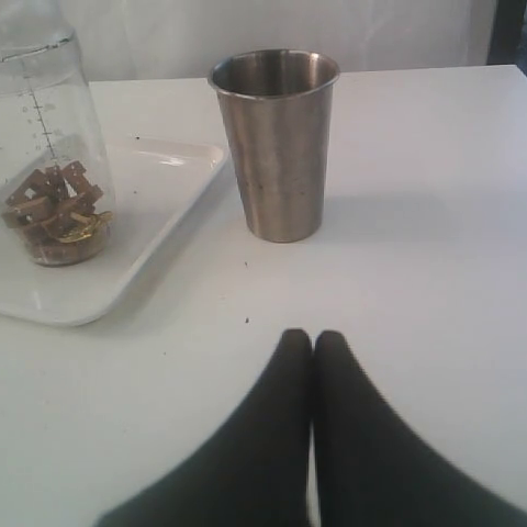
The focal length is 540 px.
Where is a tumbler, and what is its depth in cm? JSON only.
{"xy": [276, 144], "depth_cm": 34.9}
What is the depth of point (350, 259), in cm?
39.6
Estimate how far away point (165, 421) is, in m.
0.29
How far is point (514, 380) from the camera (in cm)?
30.3
